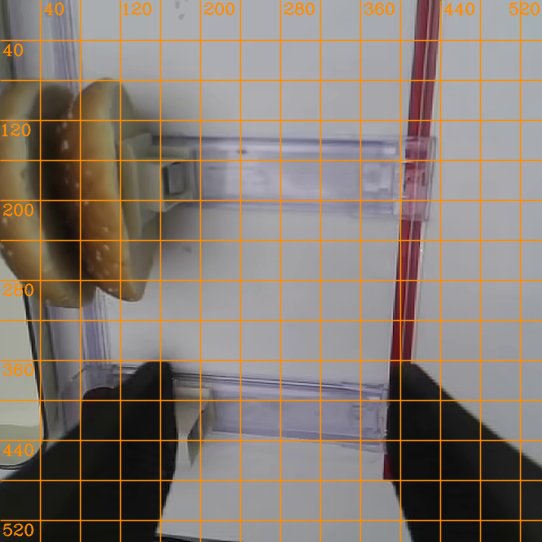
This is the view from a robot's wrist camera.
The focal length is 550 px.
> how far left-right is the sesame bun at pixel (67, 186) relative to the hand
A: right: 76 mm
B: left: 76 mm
B
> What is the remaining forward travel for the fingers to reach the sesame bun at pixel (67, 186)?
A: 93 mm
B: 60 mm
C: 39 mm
A
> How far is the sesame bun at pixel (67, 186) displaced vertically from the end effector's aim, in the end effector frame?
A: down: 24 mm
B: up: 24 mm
B
